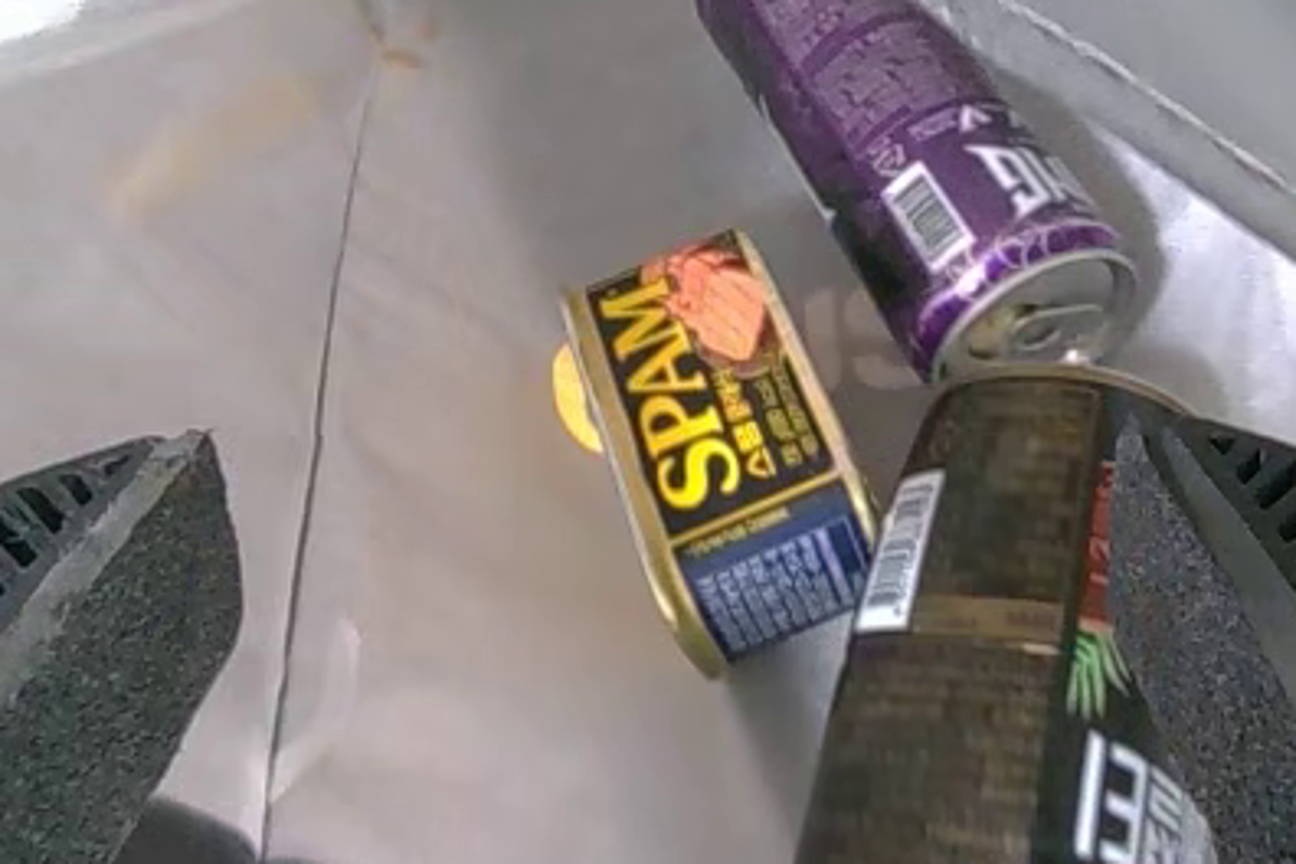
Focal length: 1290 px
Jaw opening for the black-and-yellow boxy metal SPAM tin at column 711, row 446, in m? 0.048
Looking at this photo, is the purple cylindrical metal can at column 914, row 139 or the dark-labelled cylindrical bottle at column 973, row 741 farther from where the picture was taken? purple cylindrical metal can
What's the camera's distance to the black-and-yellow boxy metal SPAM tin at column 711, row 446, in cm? 28.1
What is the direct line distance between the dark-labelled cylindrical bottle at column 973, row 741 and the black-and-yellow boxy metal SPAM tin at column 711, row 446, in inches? 3.5
